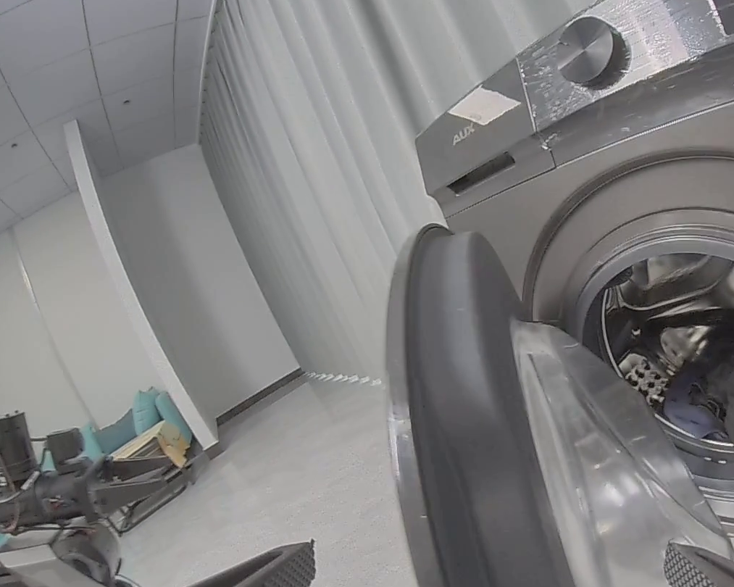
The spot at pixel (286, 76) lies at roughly 6 ft from the camera.
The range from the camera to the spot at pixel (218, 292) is 12 ft.
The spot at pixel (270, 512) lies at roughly 5 ft from the camera.
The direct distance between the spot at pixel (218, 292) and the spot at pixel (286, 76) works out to 8 ft.
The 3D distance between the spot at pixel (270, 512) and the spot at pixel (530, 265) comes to 5 ft.
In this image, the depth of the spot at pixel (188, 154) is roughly 12 ft.
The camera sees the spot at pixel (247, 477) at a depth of 7 ft.
